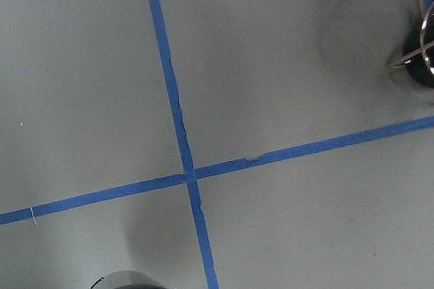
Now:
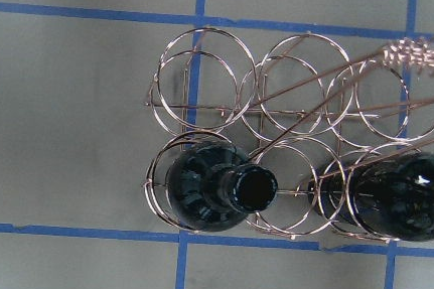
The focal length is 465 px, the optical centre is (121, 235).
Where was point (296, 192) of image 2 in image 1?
out of view
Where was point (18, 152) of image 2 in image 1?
[232, 73]
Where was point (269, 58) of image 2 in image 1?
out of view
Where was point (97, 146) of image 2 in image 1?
[321, 39]
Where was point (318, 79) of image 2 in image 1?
out of view
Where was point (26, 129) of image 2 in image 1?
[234, 44]
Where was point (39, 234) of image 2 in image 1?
[280, 160]
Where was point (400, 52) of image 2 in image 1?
out of view
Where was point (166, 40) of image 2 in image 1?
out of view
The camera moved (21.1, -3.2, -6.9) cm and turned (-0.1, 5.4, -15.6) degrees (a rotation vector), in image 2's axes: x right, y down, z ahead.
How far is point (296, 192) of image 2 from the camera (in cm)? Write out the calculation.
Same point in image 1: out of view, so can't triangulate
Estimated depth: about 51.0 cm
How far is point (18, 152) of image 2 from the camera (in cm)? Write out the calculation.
Same point in image 1: (232, 73)
Lens distortion: small
With the camera's turn undone = (232, 73) rotated by (0.1, -5.4, 15.6) degrees = (226, 105)
Disparity in x = 226 - 18 = 208 px
Pixels from centre = 226 - 121 = 105 px
Depth = (focal length * move right - pixels from centre * move ahead) / disparity = (465 * 21.1 - 105 * (-6.9)) / 208 = (9811.5 - (-724.5)) / 208 = 10536 / 208 = 50.7 cm
